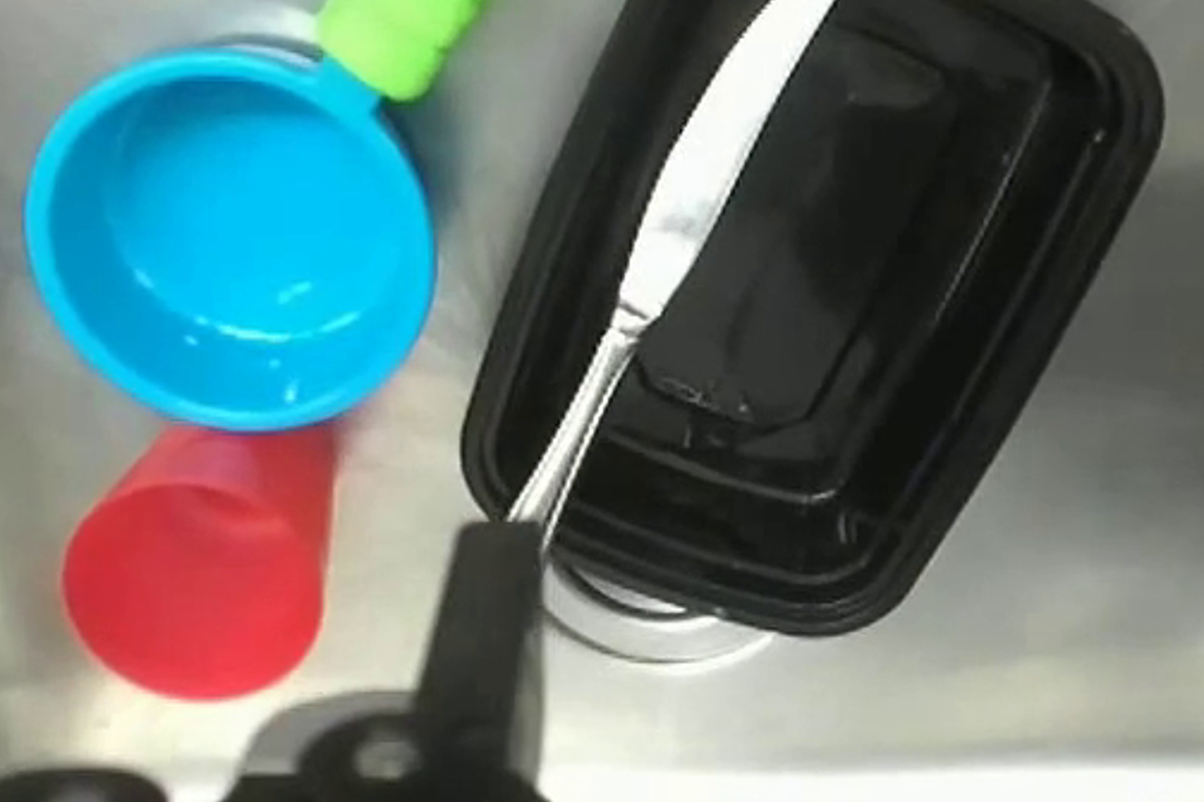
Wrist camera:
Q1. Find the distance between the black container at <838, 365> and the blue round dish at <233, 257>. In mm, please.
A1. It comes to 195 mm.

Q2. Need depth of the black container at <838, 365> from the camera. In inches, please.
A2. The depth is 22.5 in.

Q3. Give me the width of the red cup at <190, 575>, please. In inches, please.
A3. 3.0 in

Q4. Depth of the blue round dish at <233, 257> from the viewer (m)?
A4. It's about 0.548 m away.

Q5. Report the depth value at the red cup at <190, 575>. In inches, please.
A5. 21.2 in or so.

